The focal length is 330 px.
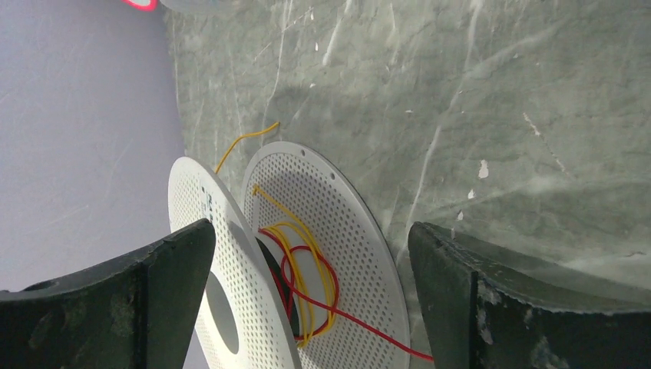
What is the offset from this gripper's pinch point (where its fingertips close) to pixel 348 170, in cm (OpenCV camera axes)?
(1.9, -2.6, 3.3)

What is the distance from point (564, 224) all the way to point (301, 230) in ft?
0.531

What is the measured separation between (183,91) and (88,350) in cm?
37.2

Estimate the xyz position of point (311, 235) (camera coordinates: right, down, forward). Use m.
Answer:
(-0.009, 0.033, 0.226)

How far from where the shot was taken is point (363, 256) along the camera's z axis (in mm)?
185

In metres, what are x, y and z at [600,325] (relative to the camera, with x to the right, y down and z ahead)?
(0.039, 0.020, 0.047)

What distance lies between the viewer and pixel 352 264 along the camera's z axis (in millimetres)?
195

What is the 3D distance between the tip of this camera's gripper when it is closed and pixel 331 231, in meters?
0.059

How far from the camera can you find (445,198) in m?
0.136

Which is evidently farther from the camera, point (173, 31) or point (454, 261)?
point (173, 31)

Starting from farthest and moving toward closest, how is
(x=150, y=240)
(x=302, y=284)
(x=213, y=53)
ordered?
(x=150, y=240) → (x=213, y=53) → (x=302, y=284)

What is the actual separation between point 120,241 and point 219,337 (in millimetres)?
287

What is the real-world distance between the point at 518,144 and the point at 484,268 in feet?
0.151

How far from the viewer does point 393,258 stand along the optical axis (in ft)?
0.551

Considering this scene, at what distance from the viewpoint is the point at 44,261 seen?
0.390 metres

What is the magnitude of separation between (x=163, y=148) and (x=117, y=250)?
5.77 inches

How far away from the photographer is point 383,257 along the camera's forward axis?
17.0 centimetres

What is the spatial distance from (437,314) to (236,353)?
5.81 inches

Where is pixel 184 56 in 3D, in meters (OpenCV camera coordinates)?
(-0.153, -0.142, 0.359)

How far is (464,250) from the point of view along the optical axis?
105 millimetres

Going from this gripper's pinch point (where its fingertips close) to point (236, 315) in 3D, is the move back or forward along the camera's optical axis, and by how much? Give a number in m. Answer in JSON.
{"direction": "forward", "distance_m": 0.029}

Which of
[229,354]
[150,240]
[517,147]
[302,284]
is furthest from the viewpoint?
[150,240]

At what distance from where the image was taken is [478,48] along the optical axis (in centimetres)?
11.2

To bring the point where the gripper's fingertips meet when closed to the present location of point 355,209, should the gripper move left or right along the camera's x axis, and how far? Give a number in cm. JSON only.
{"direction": "right", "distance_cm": 2.3}

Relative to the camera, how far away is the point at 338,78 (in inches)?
6.75

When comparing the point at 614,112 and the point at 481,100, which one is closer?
the point at 614,112

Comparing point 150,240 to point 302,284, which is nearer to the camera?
point 302,284
